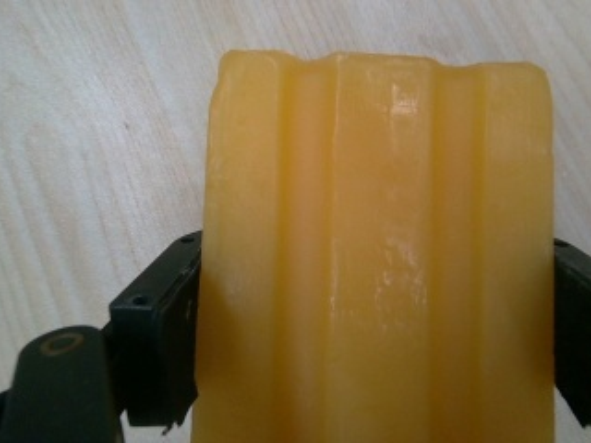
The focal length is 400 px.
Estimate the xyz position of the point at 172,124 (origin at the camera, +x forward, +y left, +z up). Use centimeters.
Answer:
(11.7, 3.5, 2.8)

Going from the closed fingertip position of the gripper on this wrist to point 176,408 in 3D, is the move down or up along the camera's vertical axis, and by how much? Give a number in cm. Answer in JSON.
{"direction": "down", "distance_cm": 2.5}

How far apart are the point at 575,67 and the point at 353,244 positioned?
99 millimetres

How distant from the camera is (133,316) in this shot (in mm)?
63

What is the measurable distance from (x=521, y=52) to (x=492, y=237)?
0.078m

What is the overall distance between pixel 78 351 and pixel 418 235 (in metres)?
0.055

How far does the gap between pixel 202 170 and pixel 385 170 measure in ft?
0.213

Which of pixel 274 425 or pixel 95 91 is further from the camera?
pixel 95 91

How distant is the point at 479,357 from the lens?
6.7 centimetres

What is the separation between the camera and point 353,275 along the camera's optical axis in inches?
2.58

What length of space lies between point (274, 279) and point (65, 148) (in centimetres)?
8.4

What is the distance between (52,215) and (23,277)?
1.9 cm

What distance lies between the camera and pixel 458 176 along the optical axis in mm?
67

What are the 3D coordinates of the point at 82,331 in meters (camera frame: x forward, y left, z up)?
(0.065, 0.033, -0.017)

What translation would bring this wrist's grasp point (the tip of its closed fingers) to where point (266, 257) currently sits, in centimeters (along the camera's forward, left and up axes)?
(-4.1, 2.2, 0.0)

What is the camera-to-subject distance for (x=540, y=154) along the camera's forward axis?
6.7cm

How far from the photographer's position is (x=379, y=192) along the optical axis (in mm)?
66

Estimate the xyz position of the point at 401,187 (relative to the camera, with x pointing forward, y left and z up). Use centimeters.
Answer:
(6.6, -1.8, 0.6)

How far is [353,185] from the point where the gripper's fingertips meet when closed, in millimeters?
47

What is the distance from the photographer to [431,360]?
6.6cm

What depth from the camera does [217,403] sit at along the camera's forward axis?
7.0 cm

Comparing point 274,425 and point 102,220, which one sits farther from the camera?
point 102,220

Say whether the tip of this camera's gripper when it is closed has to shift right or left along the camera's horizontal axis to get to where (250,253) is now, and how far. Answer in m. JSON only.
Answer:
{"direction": "left", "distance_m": 0.025}

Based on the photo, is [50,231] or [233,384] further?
[50,231]

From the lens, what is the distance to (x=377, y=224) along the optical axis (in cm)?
6.6
